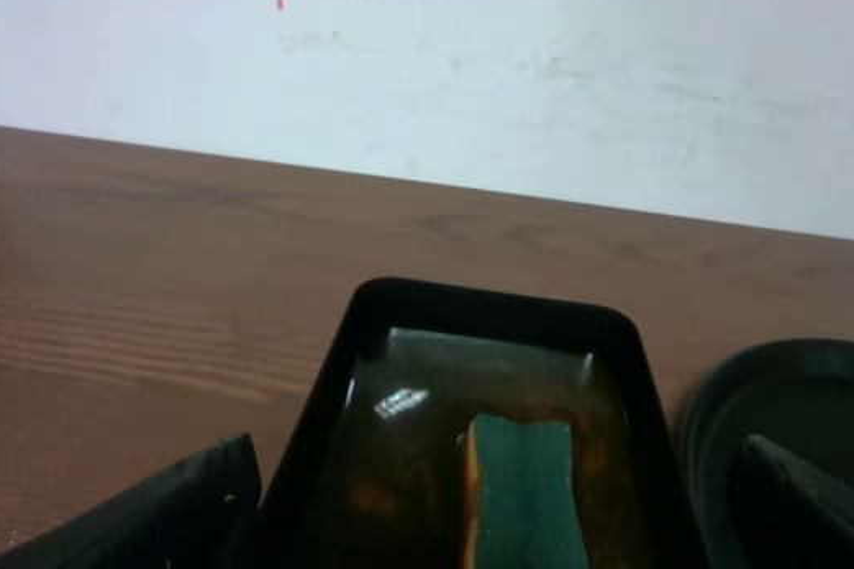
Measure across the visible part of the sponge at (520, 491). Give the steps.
Physical size: about 4.3 cm
Opposite edges: (479, 491), (571, 491)
Size in pixels = 571 - 479 = 92 px
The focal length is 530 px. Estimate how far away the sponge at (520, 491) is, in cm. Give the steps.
Distance = focal length * physical size / size in pixels = 530 * 4.3 / 92 = 24.8 cm
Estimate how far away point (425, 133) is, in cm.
57.9
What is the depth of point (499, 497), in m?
0.24
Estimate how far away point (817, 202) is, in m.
0.63
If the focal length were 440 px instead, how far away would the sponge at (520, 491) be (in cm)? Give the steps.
Distance = focal length * physical size / size in pixels = 440 * 4.3 / 92 = 20.6 cm
